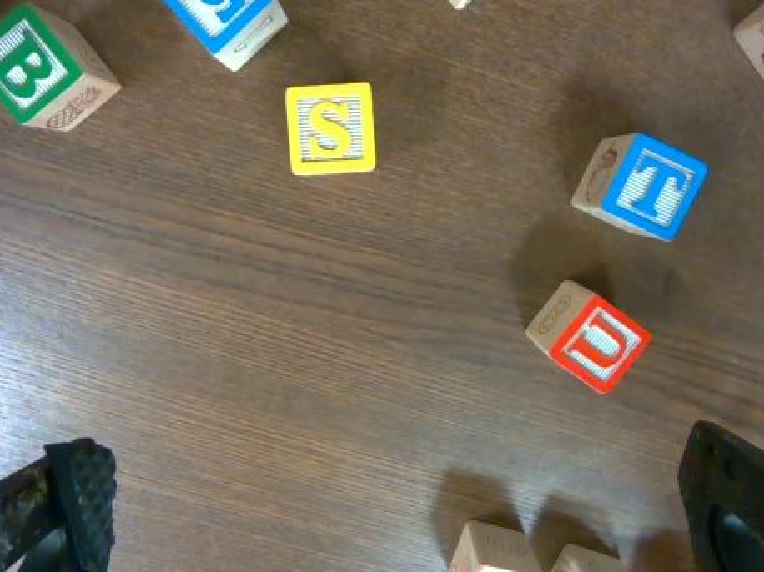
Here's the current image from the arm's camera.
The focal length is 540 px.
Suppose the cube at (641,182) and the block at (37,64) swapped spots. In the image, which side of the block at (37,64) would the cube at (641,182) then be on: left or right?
left
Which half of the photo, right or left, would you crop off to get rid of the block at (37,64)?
left
